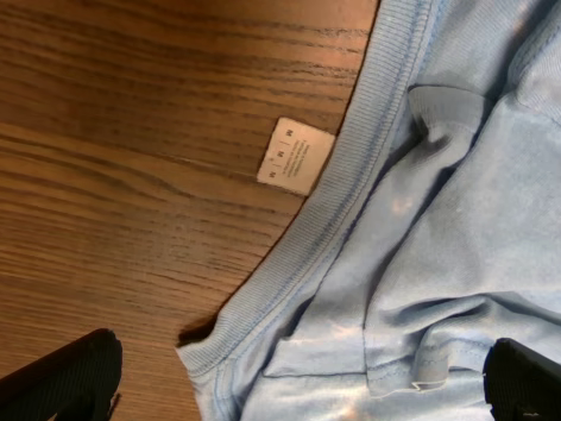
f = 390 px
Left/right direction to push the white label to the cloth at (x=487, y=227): right.
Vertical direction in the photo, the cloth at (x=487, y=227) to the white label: up.
